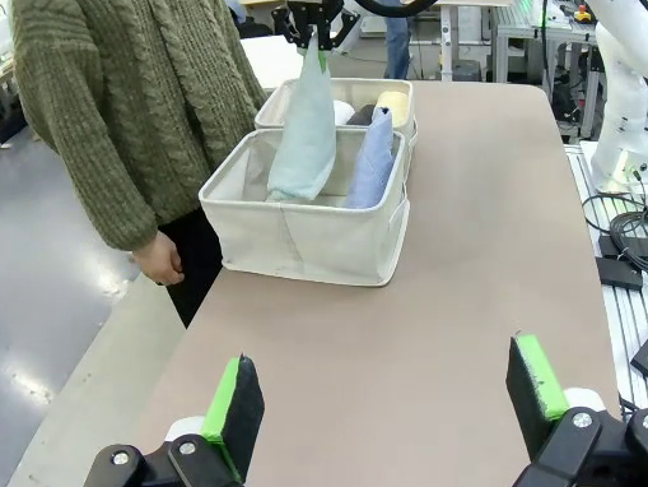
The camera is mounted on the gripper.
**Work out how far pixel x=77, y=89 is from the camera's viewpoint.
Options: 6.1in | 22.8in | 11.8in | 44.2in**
22.8in

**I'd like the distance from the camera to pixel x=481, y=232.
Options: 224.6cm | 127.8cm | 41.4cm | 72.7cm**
72.7cm

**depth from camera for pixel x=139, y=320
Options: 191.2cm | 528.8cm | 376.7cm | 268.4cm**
191.2cm

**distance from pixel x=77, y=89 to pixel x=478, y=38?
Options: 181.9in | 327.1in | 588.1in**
181.9in

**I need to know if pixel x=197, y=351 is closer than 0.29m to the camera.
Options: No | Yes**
No

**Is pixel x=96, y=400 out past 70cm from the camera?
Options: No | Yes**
Yes

